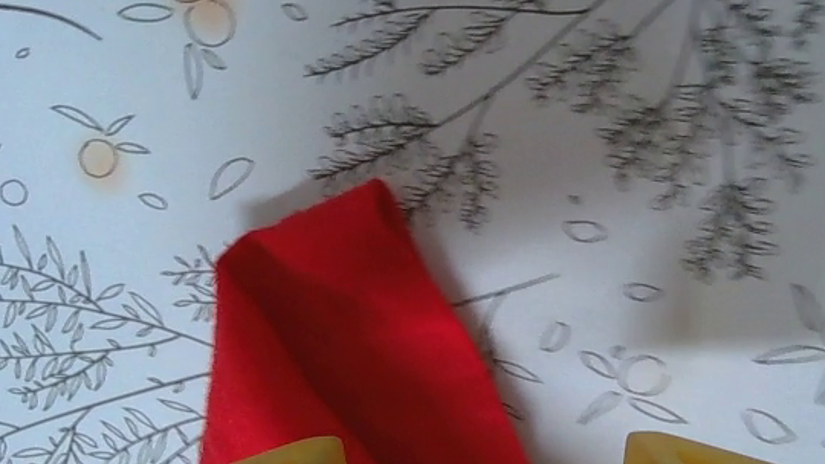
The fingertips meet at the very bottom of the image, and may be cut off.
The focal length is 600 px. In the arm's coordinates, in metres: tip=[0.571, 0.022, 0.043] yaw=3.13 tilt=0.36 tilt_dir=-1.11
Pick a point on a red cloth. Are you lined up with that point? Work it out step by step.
Red cloth: at (339, 341)
Going straight down, the gripper lands at: (502, 408)
Error right in the picture ≈ -0.031 m
Error up in the picture ≈ 0.013 m
Picture right, in the arm's axes = (cos(yaw), sin(yaw)) = (cos(3.13), sin(3.13)) = (-1.000, 0.012)
Picture up, in the arm's axes = (-sin(yaw), cos(yaw)) = (-0.012, -1.000)
Move = error right * picture right + error up * picture up = -0.031 * (-1.000, 0.012) + 0.013 * (-0.012, -1.000) = (0.031, -0.013) m
Goal = tip + move = (0.571, 0.022) + (0.031, -0.013) = (0.602, 0.009) m
Length of the move = sqrt(0.031^2 + (-0.013)^2) = 0.034 m
Lined up (within 0.02 m)? 0.034 >= 0.02, so no
